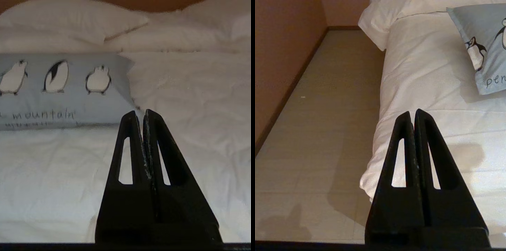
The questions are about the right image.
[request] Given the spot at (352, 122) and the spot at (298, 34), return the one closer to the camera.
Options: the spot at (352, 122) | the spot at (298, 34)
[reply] the spot at (352, 122)
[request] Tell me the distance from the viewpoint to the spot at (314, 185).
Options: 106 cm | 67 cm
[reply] 106 cm
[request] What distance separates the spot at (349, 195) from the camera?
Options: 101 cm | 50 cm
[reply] 101 cm
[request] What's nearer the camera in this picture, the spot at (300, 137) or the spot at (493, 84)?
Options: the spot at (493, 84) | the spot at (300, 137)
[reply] the spot at (493, 84)
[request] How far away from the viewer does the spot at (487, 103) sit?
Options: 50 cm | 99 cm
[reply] 50 cm
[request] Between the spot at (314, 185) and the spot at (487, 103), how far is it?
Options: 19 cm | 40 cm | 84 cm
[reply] 84 cm
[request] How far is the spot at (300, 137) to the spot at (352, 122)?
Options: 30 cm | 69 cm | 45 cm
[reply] 30 cm
